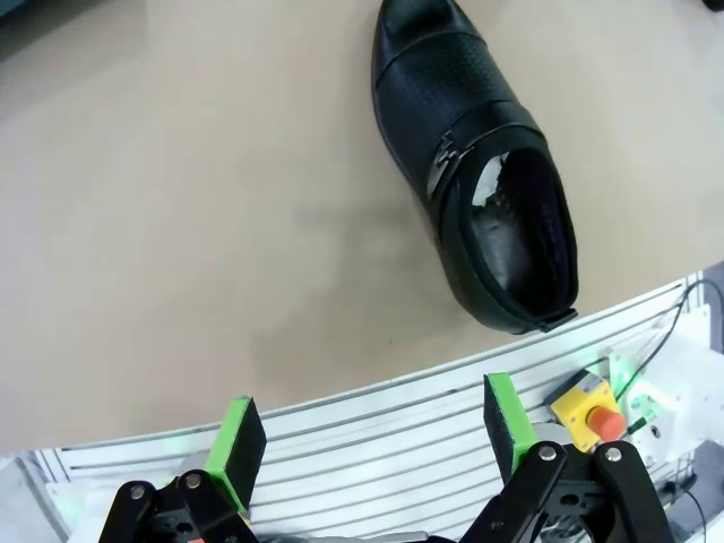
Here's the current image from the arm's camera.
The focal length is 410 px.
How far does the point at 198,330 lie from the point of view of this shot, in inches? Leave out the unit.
11.6
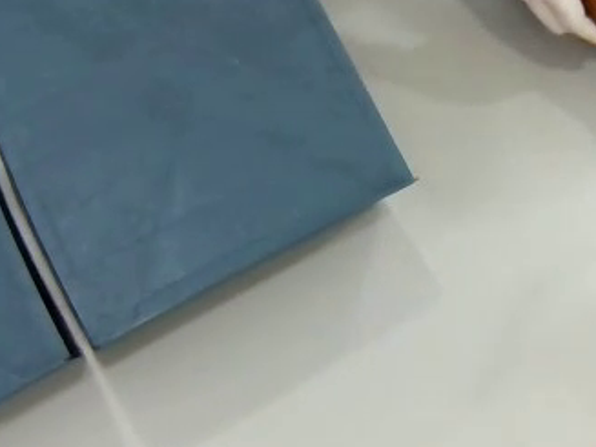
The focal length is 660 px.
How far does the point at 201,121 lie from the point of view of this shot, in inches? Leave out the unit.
14.9
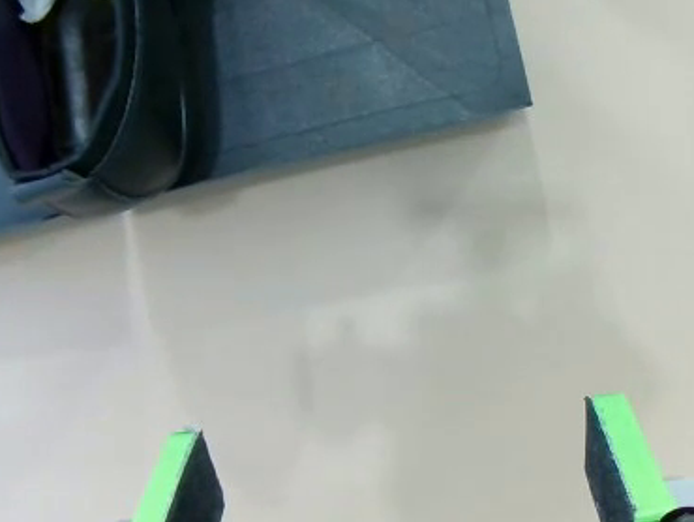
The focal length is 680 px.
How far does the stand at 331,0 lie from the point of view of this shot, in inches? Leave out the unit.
10.9
